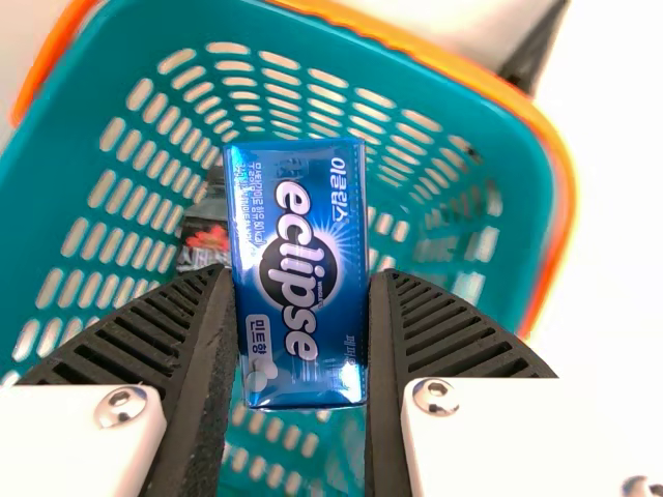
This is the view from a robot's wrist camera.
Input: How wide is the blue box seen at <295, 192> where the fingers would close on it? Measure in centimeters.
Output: 4 centimeters
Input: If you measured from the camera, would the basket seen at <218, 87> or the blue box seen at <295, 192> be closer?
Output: The blue box
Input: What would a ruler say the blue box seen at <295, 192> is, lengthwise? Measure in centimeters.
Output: 7 centimeters
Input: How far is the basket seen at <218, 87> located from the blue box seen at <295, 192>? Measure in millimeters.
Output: 205 millimeters
